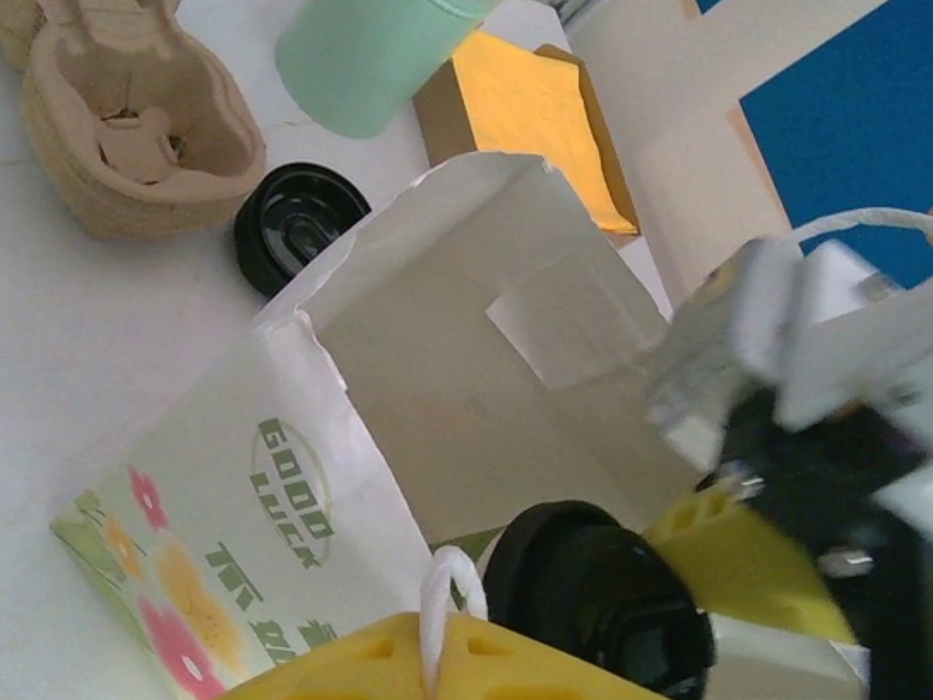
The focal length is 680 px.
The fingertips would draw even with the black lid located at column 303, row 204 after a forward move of thirty-eight centimetres.
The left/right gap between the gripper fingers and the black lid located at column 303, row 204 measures eight centimetres to the left.
